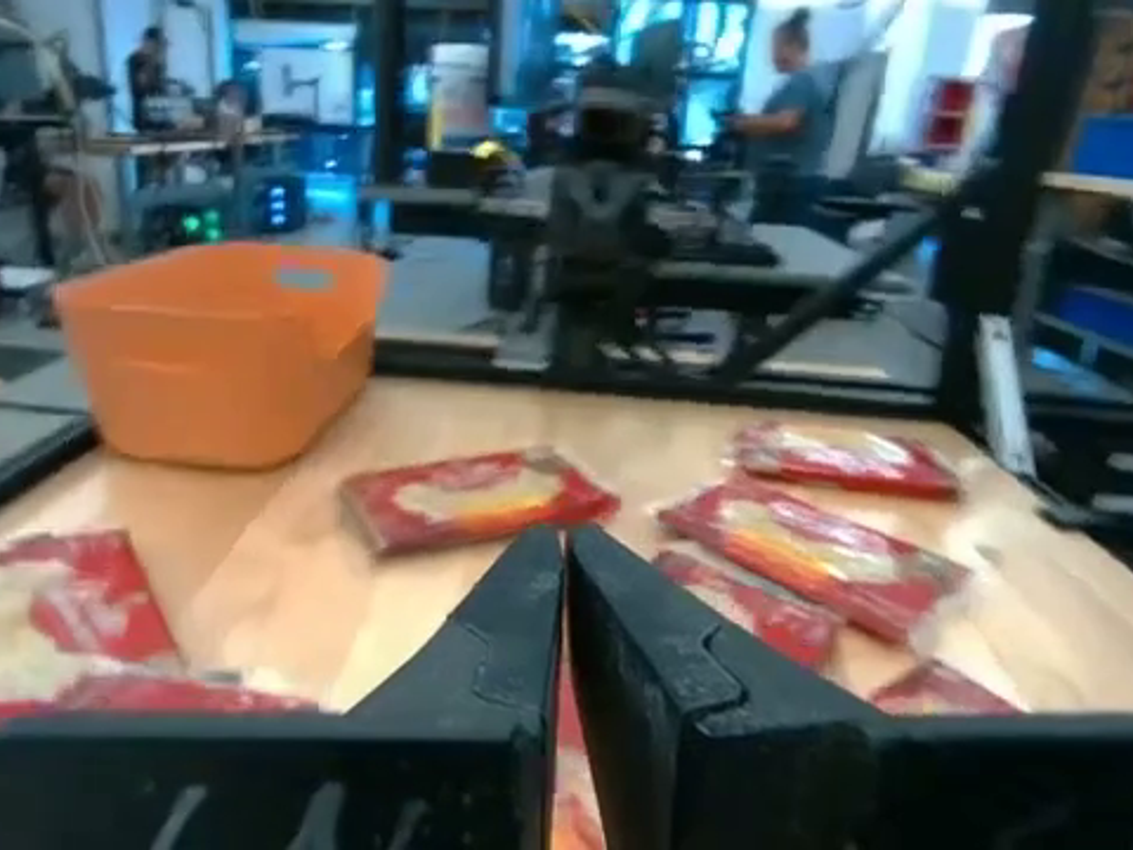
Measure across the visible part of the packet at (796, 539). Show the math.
Physical size ≈ 16.0 cm
Opposite edges: (700, 491), (938, 610)
Apparent size = √((938 − 700)² + (610 − 491)²) = 266 px
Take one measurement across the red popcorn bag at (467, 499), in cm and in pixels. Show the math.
Physical size ≈ 16.4 cm
Opposite edges: (355, 517), (591, 480)
Apparent size = √((591 − 355)² + (517 − 480)²) = 239 px
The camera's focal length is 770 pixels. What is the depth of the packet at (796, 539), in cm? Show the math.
Depth = focal length × physical size ÷ apparent size = 770 × 16.0 ÷ 266 = 46.3 cm
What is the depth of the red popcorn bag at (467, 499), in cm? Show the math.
Depth = focal length × physical size ÷ apparent size = 770 × 16.4 ÷ 239 = 52.8 cm
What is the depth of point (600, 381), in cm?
74.9
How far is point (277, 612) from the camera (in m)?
0.398
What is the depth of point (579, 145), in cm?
57.1
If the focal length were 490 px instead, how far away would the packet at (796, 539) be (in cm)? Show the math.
Depth = focal length × physical size ÷ apparent size = 490 × 16.0 ÷ 266 = 29.5 cm
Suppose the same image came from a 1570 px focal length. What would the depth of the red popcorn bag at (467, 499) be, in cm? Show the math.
Depth = focal length × physical size ÷ apparent size = 1570 × 16.4 ÷ 239 = 107.7 cm
